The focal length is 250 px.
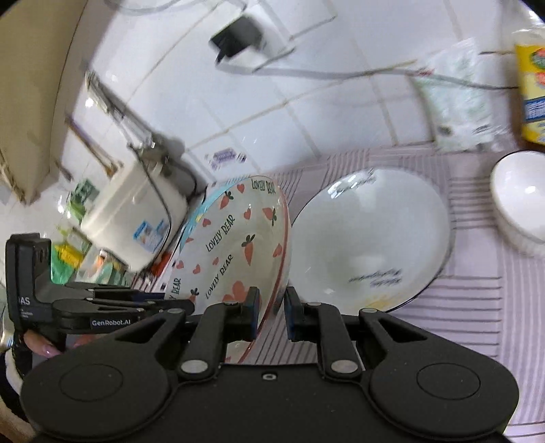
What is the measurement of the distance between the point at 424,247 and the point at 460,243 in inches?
1.97

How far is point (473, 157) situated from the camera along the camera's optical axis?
9.76 inches

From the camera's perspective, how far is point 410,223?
0.790 ft

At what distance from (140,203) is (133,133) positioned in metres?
0.202

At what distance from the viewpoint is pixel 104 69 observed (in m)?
0.401

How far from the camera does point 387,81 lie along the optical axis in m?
0.280

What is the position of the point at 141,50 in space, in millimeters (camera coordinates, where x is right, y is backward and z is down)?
(-249, -346, -364)

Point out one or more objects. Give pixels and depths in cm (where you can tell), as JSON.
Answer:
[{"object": "small white bowl", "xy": [521, 197]}, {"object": "white rice cooker", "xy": [133, 211], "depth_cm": 51.2}]

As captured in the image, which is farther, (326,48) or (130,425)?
(326,48)

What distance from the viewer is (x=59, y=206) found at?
1.316 meters

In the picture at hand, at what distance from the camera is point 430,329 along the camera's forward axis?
186 mm

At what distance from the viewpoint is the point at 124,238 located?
509 millimetres

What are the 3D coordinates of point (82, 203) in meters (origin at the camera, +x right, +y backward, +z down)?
(-0.934, -1.009, -0.163)

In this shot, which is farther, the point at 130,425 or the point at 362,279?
the point at 362,279

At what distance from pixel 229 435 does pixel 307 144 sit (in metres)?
0.461

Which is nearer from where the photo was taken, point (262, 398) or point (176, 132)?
point (262, 398)

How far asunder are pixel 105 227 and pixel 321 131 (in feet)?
1.597

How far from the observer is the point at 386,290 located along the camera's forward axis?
0.745ft
